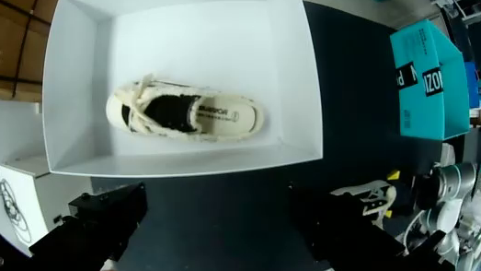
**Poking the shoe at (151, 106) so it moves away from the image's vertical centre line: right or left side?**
right

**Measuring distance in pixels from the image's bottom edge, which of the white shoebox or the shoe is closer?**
the shoe

